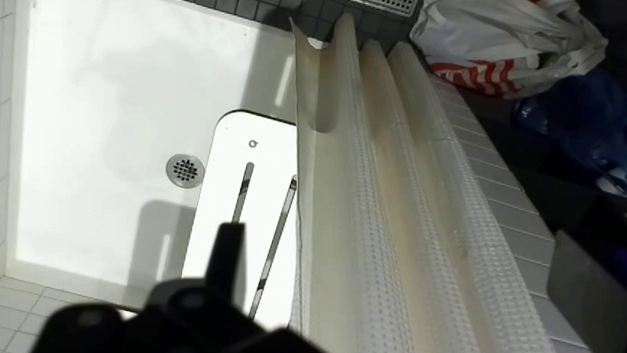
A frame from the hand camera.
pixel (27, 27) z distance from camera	1.6 meters
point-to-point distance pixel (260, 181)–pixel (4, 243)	1.2 meters
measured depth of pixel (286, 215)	1.2 meters
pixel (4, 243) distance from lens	1.9 meters
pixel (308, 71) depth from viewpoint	1.4 meters
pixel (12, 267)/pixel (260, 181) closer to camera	Pixel (260, 181)
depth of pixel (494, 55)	1.4 meters
